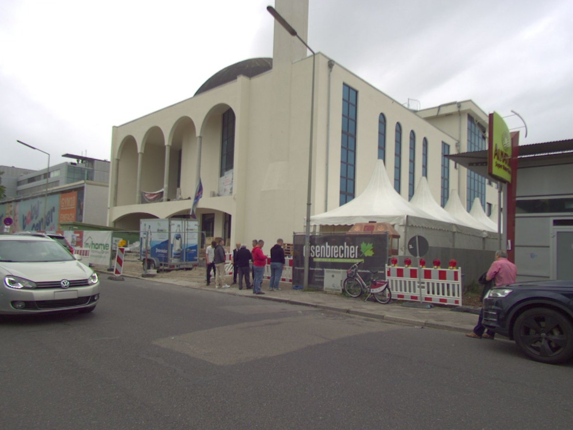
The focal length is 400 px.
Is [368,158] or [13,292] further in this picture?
[368,158]

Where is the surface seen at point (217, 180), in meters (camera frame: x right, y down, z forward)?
(-5.09, -2.43, 29.10)

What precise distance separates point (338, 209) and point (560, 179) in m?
8.27

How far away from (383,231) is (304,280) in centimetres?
350

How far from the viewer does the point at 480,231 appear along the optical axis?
22568 mm

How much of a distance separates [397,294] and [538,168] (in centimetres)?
712

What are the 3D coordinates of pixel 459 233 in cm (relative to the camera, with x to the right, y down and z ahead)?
(850, 88, 1984)

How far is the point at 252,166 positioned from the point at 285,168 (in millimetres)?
2943

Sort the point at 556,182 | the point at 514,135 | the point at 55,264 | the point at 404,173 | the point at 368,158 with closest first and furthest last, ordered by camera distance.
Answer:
the point at 55,264 → the point at 514,135 → the point at 556,182 → the point at 368,158 → the point at 404,173

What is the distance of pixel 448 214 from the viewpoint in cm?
2173

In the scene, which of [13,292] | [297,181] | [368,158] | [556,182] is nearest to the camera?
[13,292]

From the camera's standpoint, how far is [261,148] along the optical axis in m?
24.1

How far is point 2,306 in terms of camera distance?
6310 millimetres

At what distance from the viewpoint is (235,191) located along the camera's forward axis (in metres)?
24.4

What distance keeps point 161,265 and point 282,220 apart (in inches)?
270

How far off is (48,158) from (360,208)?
2773cm

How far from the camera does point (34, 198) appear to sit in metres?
51.7

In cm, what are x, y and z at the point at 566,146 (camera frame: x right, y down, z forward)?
(919, -220, 1343)

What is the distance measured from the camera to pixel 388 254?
12.3 metres

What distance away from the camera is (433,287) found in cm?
1629

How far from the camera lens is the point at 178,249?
18785 millimetres

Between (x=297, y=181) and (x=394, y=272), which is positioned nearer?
(x=394, y=272)

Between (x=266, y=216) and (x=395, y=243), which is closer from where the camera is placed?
(x=395, y=243)
